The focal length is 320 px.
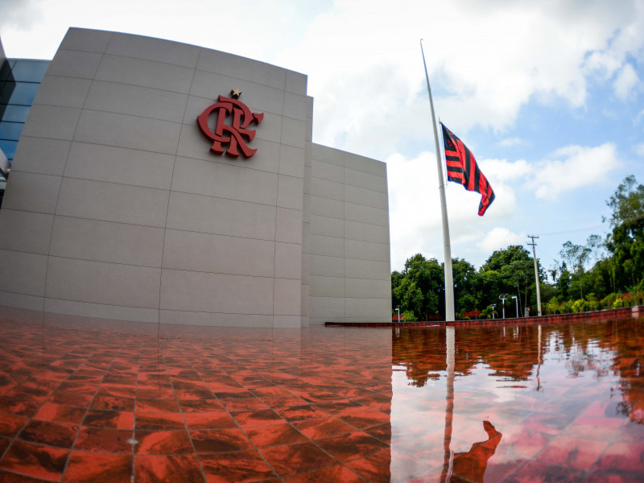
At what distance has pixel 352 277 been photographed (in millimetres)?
18074

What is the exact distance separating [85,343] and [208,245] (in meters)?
7.38

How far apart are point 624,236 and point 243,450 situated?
4820 millimetres

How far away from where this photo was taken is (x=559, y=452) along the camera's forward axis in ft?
4.79

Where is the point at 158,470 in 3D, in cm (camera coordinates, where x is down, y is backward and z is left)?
(99, -140, 70)

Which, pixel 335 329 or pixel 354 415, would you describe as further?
pixel 335 329

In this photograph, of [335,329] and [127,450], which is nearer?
[127,450]

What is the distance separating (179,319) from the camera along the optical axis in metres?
11.1

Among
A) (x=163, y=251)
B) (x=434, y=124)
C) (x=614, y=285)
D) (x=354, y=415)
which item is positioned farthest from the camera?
(x=434, y=124)

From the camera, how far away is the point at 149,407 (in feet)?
7.03

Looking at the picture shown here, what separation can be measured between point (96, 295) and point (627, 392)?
12.8 metres

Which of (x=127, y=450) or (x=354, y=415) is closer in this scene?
(x=127, y=450)

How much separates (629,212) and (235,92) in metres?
12.9

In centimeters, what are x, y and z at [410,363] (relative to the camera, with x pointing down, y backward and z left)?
(165, -428, -120)

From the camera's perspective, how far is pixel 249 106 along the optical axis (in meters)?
13.3

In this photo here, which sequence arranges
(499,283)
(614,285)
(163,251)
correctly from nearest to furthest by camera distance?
1. (614,285)
2. (163,251)
3. (499,283)

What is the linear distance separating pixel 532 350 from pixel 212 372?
14.5 feet

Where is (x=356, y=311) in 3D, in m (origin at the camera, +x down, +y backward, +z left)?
(3.93, -17.75, -1.94)

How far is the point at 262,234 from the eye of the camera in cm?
1253

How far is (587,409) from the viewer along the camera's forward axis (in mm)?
1899

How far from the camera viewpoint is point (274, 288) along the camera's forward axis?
12.4m

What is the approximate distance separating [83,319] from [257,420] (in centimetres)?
950

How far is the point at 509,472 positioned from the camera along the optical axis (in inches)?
53.5
